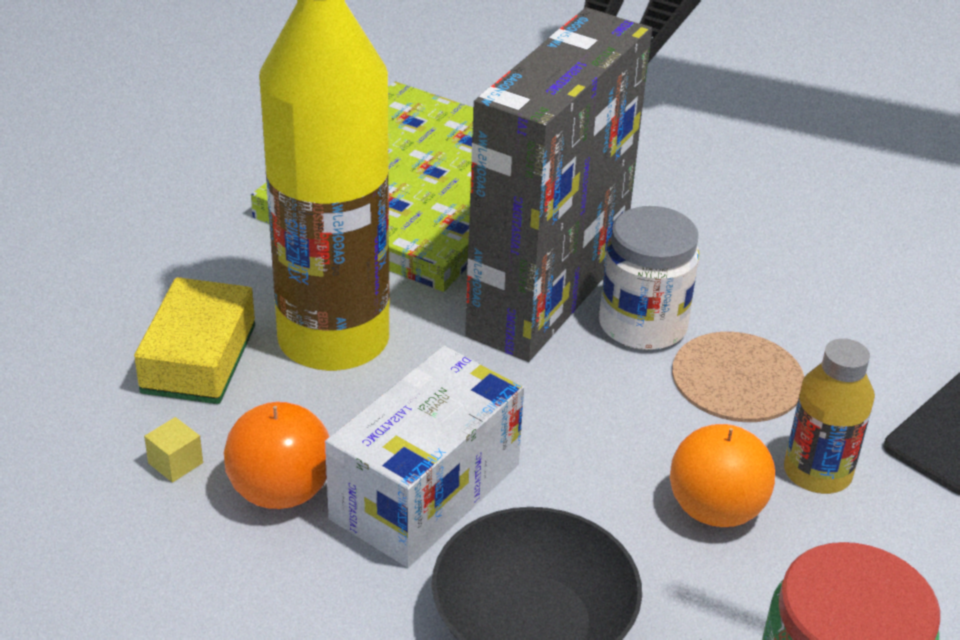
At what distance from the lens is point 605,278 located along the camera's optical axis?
1.14 metres

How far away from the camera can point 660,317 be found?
3.714 feet

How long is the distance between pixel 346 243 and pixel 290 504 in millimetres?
192

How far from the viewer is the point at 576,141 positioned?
3.499 ft

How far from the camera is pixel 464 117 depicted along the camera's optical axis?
53.91 inches

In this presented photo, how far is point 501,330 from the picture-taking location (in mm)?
1138

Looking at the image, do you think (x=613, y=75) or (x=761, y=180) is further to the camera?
(x=761, y=180)

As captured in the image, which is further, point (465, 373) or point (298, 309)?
point (298, 309)

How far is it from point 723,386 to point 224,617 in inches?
16.37

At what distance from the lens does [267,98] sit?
99.9 centimetres

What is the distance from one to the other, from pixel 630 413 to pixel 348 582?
26.1 cm

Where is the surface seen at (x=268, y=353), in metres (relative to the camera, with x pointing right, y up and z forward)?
(-0.163, -0.026, 1.141)

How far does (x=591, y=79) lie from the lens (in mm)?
1055

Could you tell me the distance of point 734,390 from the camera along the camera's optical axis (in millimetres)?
1120

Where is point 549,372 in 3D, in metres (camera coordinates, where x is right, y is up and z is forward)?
(0.053, -0.040, 1.135)

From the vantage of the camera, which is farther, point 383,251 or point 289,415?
point 383,251

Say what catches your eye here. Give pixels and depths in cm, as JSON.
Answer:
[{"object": "jar", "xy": [649, 277], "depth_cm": 110.8}, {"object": "bottle", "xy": [831, 419], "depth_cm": 100.0}]

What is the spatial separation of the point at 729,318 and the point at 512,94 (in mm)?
285
